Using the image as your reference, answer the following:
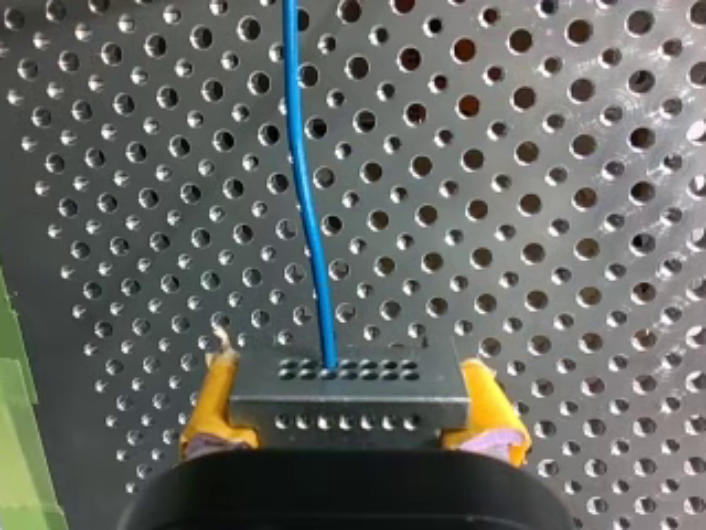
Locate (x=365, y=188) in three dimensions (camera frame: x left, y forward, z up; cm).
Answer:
(-0.5, 27.1, 3.1)

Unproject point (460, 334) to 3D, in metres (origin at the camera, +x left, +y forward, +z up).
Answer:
(-0.046, 0.284, -0.030)

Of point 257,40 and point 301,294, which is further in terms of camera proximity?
point 301,294

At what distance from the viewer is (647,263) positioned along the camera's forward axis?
26.1cm

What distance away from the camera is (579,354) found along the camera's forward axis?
0.909 feet

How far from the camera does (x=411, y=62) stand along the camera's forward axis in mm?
256

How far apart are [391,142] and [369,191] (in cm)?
2.1

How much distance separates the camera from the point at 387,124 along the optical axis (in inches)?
10.30

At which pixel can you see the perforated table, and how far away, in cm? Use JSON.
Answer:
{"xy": [585, 221], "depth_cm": 26.0}

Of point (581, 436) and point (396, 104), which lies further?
point (581, 436)

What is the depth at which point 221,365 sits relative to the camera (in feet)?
0.420

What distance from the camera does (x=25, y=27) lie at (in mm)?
276

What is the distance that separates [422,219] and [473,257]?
0.026 meters

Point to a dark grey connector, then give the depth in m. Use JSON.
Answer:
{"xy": [345, 389], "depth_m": 0.115}

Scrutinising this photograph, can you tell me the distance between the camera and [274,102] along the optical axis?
0.267 m

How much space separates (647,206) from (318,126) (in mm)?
131

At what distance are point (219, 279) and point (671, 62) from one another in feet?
0.656

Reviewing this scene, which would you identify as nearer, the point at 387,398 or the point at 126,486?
the point at 387,398

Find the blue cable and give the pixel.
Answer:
[305,199]

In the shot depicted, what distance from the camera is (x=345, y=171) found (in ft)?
0.887
